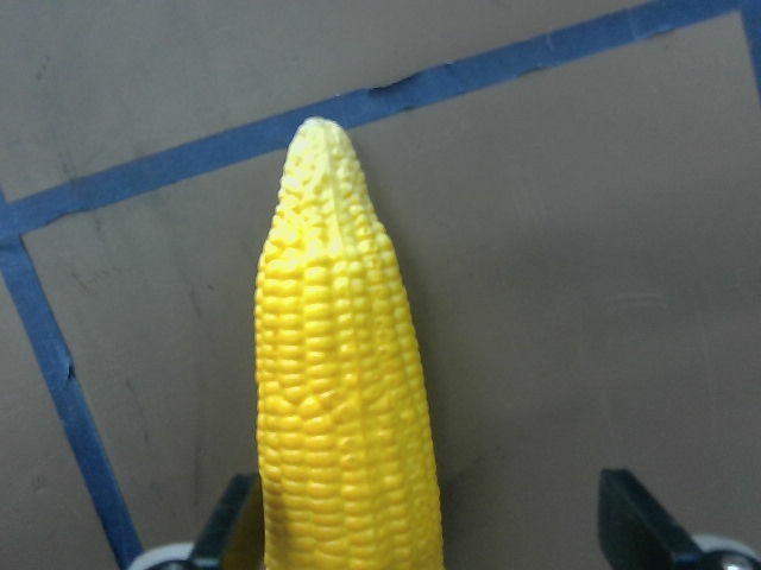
lateral correction for the corn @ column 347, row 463 ... Left
Vertical gripper aim correction toward the corn (wrist cam) ... Up
